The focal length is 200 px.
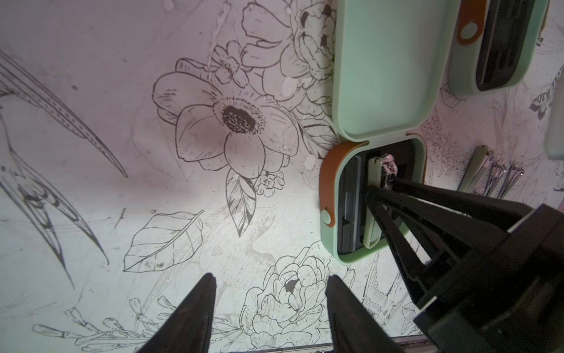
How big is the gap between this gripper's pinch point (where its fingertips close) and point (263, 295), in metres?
0.101

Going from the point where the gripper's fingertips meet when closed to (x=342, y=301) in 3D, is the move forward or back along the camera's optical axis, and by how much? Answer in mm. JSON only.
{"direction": "back", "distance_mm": 20}

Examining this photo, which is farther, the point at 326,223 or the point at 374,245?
the point at 374,245

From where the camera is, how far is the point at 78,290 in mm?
123

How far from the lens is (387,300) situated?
10.63 inches

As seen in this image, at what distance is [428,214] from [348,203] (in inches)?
2.28

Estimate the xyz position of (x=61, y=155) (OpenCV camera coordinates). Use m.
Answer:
(-0.110, -0.009, 0.102)

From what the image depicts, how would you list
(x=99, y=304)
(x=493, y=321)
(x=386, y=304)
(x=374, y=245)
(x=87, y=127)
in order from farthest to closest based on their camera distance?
(x=386, y=304) > (x=374, y=245) > (x=99, y=304) > (x=87, y=127) > (x=493, y=321)

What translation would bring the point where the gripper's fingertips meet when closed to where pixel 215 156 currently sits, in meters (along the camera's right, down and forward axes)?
(-0.038, -0.061, 0.037)

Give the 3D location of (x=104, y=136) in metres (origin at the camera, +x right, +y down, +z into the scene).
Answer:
(-0.091, -0.019, 0.107)

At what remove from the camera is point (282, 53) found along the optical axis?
0.431 feet

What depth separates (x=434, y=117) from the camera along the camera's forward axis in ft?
0.672

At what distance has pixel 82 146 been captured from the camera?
105 millimetres

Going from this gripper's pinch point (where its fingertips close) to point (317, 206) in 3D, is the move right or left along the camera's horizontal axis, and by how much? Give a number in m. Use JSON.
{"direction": "right", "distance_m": 0.040}

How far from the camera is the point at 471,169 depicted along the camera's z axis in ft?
0.833

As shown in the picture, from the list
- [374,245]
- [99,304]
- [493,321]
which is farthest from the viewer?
[374,245]

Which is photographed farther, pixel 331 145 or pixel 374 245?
pixel 374 245

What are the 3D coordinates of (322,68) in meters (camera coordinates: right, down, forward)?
(0.037, -0.072, 0.144)

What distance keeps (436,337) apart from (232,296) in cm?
13.8

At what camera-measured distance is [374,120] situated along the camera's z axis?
0.524 feet

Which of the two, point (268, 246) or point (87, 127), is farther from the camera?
point (268, 246)

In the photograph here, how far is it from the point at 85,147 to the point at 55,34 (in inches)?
1.93

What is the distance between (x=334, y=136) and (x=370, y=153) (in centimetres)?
3.3

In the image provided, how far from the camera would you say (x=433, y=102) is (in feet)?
0.582

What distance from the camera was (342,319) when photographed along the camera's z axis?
76 mm

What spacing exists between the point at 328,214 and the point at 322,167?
38mm

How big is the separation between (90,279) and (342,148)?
0.633 feet
